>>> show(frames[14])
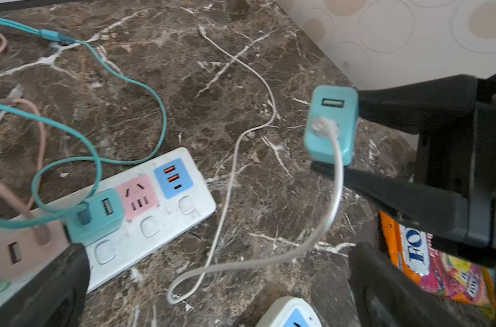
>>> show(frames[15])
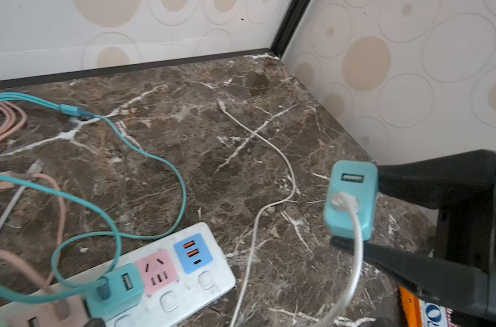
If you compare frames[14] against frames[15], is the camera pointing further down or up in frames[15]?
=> Up
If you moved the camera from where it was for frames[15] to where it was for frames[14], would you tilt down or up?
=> Down
